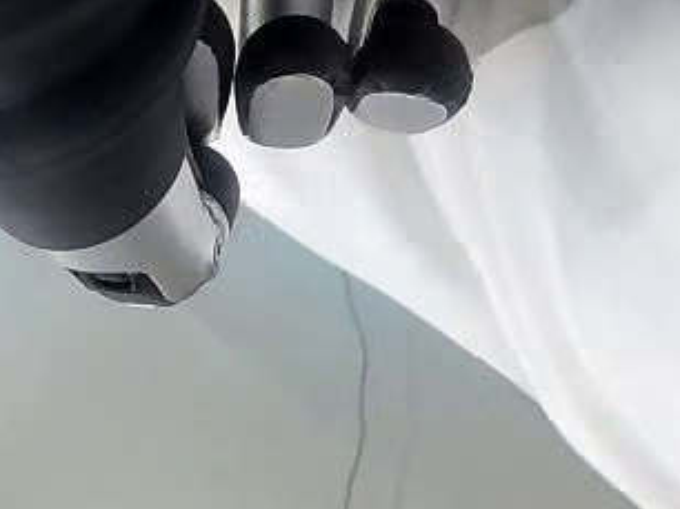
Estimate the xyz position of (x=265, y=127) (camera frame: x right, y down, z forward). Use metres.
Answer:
(-0.012, -0.022, 0.114)

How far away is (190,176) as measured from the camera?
0.270 feet

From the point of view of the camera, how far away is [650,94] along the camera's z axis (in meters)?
0.111

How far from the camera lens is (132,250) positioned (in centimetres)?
7.8

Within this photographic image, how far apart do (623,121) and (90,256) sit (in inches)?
3.42

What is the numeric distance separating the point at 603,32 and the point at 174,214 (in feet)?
0.241

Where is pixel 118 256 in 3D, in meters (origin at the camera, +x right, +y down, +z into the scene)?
(-0.026, 0.000, 0.078)

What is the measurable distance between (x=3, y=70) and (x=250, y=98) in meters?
0.059

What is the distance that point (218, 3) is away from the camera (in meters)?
0.114

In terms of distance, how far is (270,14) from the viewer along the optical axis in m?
0.111

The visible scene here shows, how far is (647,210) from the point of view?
0.402 feet

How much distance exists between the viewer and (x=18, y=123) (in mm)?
55

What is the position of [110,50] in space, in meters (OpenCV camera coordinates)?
(-0.020, -0.019, 0.057)

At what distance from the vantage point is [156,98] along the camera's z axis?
0.207ft

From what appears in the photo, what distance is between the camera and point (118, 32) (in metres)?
0.057
